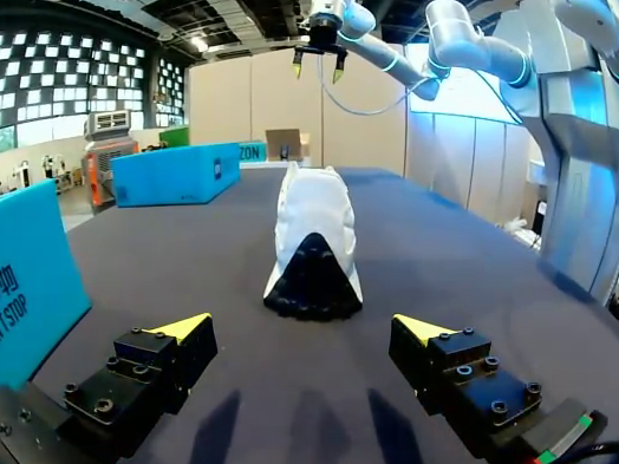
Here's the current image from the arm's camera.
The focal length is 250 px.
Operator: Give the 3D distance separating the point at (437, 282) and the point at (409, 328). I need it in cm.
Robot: 20.7 centimeters
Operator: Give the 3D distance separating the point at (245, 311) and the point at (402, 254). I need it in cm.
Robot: 21.9 centimeters
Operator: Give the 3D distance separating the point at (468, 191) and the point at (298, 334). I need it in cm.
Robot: 272.3 centimeters
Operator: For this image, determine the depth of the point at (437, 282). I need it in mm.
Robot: 256 millimeters
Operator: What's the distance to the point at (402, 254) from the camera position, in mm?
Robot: 325 millimeters
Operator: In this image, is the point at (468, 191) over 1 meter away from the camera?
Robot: yes
